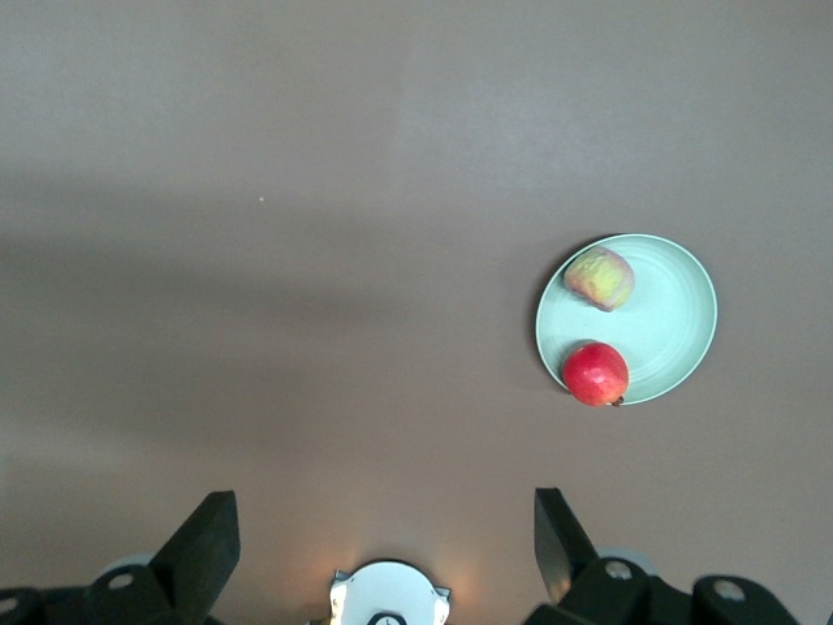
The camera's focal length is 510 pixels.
Please work out how wide the round red apple is. Approximately 77 mm.
How much jaw opening does the pale yellow-green fruit require? Approximately 73 mm.
how far is the round red apple located at <594, 371> from the plate located at <660, 331> in real life Approximately 119 mm.
